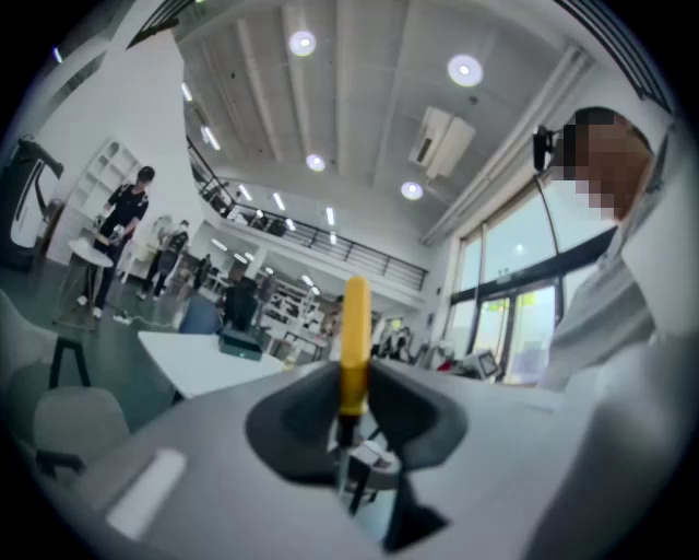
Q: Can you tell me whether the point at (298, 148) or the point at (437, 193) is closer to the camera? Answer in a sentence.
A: Looking at the point at (298, 148) and the point at (437, 193), the camera sits closer to the point at (437, 193).
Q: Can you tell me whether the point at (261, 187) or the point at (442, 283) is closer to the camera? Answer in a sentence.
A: Looking at the point at (261, 187) and the point at (442, 283), the camera sits closer to the point at (442, 283).
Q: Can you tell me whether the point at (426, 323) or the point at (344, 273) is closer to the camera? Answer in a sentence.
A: Looking at the point at (426, 323) and the point at (344, 273), the camera sits closer to the point at (426, 323).
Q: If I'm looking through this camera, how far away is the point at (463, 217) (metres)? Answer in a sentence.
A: The camera is separated from the point at (463, 217) by 3.51m.
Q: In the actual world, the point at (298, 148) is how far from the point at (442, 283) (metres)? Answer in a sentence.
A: In the real scene, the point at (298, 148) and the point at (442, 283) are separated by 6.74m, point to point.
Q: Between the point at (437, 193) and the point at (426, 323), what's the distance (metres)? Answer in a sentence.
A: Taking depth into account, the point at (437, 193) and the point at (426, 323) are 3.38m apart.
